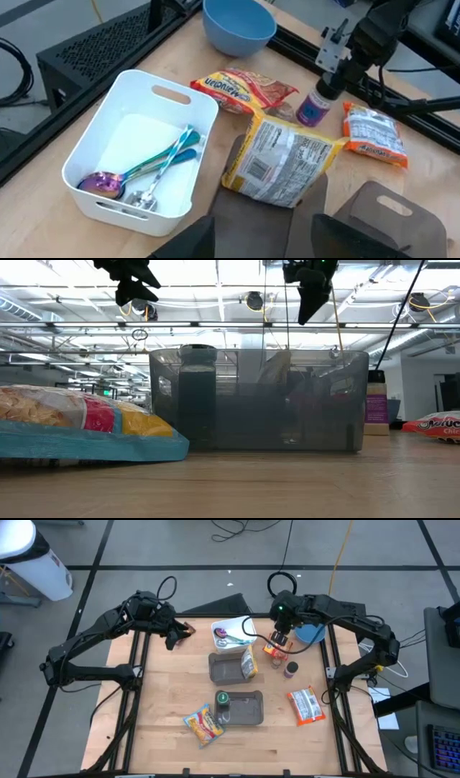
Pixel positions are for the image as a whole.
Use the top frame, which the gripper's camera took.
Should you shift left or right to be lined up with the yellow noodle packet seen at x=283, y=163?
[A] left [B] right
[B]

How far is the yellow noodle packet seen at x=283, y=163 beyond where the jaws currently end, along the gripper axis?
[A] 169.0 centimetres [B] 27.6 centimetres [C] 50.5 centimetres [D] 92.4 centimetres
[B]

